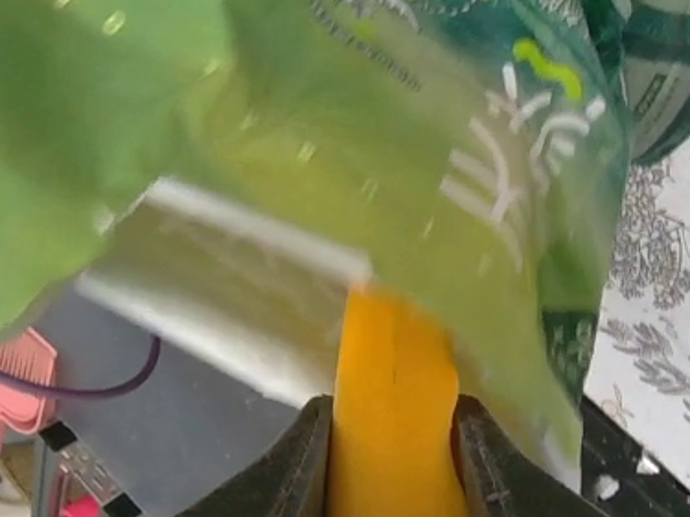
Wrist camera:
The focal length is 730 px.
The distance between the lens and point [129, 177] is 13.4cm.
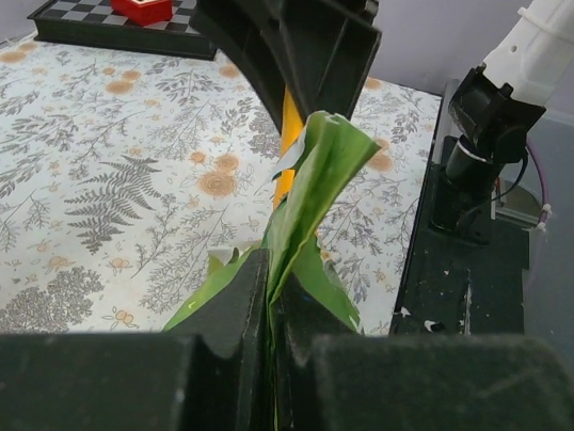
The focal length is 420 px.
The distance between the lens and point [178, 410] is 2.9cm.
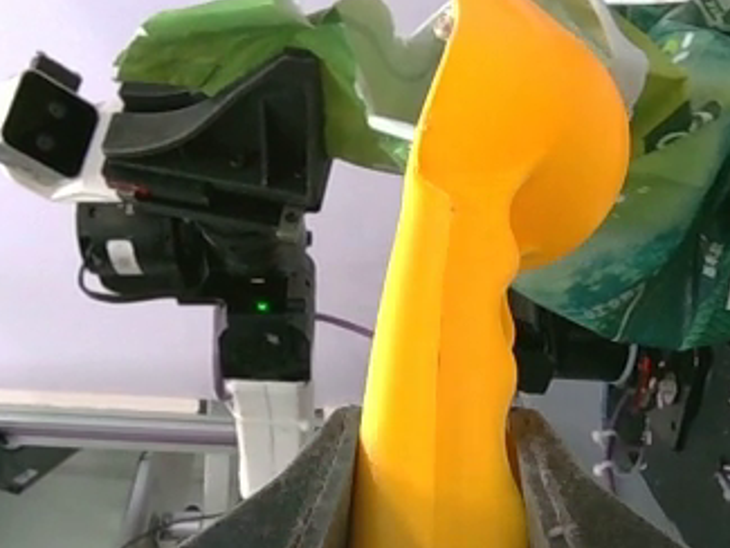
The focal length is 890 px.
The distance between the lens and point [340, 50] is 34.3cm.
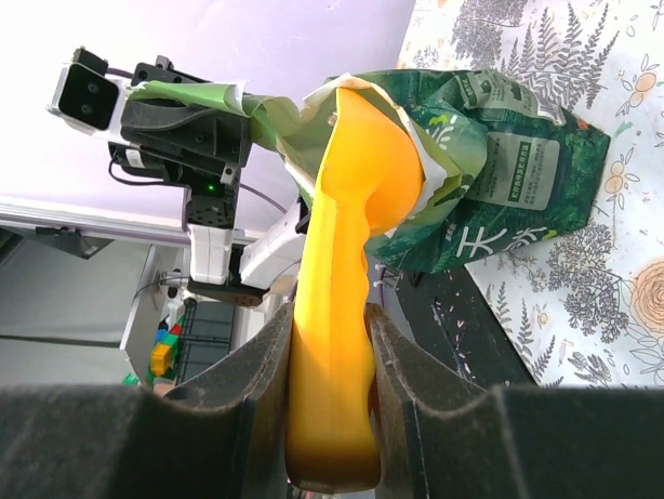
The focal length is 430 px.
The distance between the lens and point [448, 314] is 44.3cm.
